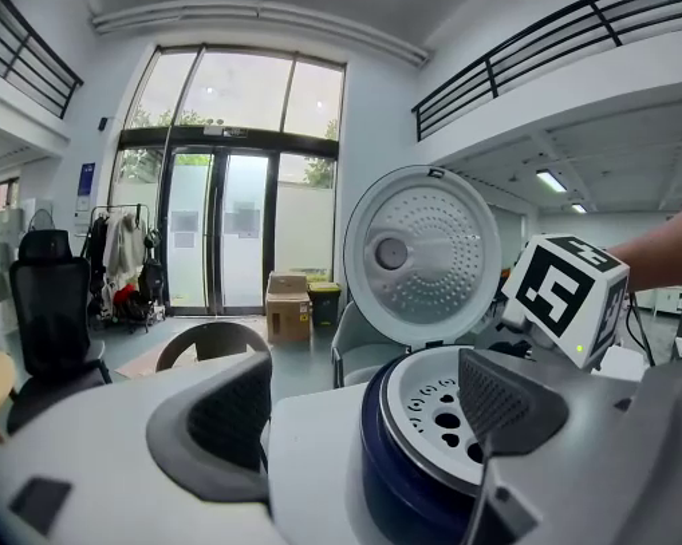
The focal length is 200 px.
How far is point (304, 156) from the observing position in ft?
11.448

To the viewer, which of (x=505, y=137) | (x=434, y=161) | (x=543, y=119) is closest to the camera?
(x=543, y=119)

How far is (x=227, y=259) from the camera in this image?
341.2 centimetres

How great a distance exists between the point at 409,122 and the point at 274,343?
4.881 m

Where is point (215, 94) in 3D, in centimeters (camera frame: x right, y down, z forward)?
(-246.9, -318.9, 275.5)

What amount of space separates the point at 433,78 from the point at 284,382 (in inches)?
232.49

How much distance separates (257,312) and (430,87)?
5.771 m

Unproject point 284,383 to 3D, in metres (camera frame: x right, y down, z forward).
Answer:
(-0.606, 1.161, 2.025)

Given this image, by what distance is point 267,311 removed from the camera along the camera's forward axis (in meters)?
2.724

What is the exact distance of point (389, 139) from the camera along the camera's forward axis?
354.3cm

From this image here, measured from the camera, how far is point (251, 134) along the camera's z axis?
3090 mm

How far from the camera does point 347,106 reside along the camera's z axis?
324.7cm

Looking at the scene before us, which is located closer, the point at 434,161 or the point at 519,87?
the point at 519,87

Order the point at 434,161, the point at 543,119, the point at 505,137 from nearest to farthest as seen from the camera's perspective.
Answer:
1. the point at 543,119
2. the point at 505,137
3. the point at 434,161

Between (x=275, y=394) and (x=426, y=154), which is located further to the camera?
(x=426, y=154)

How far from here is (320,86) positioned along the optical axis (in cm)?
324.2

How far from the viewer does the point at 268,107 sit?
10.128 ft

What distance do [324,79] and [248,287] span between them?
14.445 ft

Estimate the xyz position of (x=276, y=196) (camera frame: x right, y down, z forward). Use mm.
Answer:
(-1169, -1337, 3474)

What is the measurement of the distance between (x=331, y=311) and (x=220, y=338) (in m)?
2.227

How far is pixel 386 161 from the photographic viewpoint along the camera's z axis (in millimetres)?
3605

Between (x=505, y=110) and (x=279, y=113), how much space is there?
3708mm

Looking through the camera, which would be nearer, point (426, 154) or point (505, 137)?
point (505, 137)
